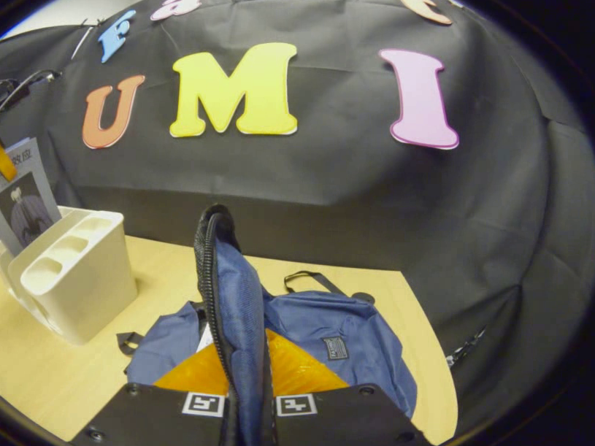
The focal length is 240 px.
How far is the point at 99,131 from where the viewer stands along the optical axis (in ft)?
1.746

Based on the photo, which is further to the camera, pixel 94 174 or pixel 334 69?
pixel 94 174

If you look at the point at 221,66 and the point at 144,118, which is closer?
the point at 221,66

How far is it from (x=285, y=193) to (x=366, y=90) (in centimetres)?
34.9

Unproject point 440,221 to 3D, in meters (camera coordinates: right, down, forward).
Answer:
(0.369, -0.008, 0.510)

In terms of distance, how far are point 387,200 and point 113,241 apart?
57.0cm

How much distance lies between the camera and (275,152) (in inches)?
20.54

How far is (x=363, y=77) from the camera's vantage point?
43.1cm

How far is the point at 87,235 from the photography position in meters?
0.281

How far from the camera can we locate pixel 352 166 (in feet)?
1.637

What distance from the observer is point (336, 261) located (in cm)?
61.6

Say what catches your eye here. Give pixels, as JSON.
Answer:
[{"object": "schoolbag", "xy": [341, 335]}]

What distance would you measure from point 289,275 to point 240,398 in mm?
481

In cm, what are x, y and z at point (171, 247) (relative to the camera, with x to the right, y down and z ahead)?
(-37.0, 8.0, 61.3)

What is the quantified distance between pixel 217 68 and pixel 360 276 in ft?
2.415

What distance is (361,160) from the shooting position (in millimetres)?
489

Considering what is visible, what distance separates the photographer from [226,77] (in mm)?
473

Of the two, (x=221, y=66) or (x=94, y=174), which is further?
(x=94, y=174)
